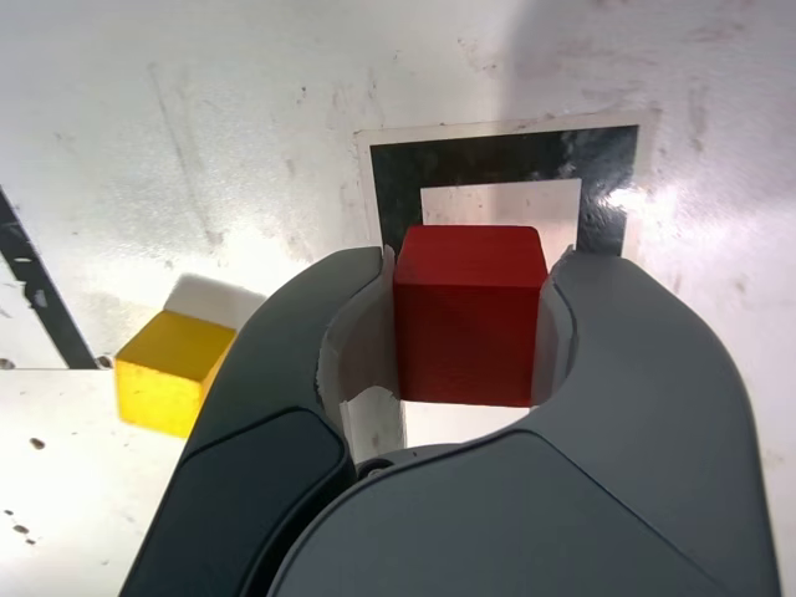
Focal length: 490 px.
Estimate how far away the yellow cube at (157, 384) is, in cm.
22.4
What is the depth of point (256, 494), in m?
0.06
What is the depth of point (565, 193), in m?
0.19
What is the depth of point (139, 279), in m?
0.23
